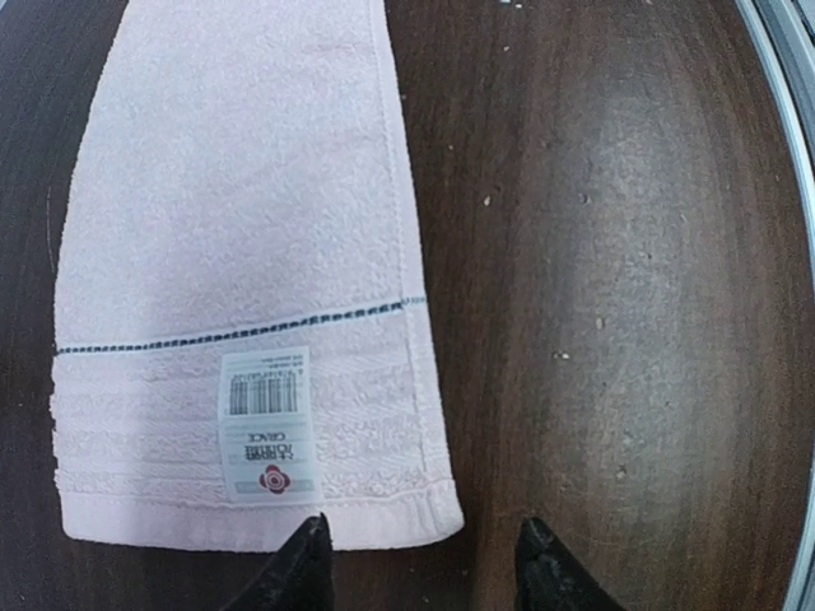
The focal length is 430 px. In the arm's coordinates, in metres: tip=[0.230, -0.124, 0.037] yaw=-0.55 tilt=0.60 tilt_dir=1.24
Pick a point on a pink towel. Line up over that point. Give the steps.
Pink towel: pixel (231, 191)
Spot straight below the gripper: (437, 507)
Offset right in the picture: about -0.074 m
Offset up in the picture: about 0.106 m
Picture right, in the arm's axes = (cos(yaw), sin(yaw)) = (cos(-0.55), sin(-0.55)) = (0.853, -0.523)
Picture up, in the arm's axes = (-sin(yaw), cos(yaw)) = (0.523, 0.853)
Move = offset right * picture right + offset up * picture up = -0.074 * (0.853, -0.523) + 0.106 * (0.523, 0.853) = (-0.008, 0.129) m
Goal = tip + move = (0.230, -0.124) + (-0.008, 0.129) = (0.222, 0.005) m
Distance to move = sqrt((-0.008)^2 + 0.129^2) = 0.129 m
Lined up before the move (within 0.02 m)? 0.129 >= 0.02, so no
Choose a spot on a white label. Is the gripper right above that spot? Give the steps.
White label: pixel (265, 427)
Spot straight below the gripper: (437, 507)
Offset right in the picture: about -0.055 m
Offset up in the picture: about 0.023 m
Picture right, in the arm's axes = (cos(yaw), sin(yaw)) = (cos(-0.55), sin(-0.55)) = (0.853, -0.523)
Picture up, in the arm's axes = (-sin(yaw), cos(yaw)) = (0.523, 0.853)
Move = offset right * picture right + offset up * picture up = -0.055 * (0.853, -0.523) + 0.023 * (0.523, 0.853) = (-0.035, 0.048) m
Goal = tip + move = (0.230, -0.124) + (-0.035, 0.048) = (0.195, -0.076) m
Distance to move = sqrt((-0.035)^2 + 0.048^2) = 0.059 m
Lined up (within 0.02 m)? 0.059 >= 0.02, so no
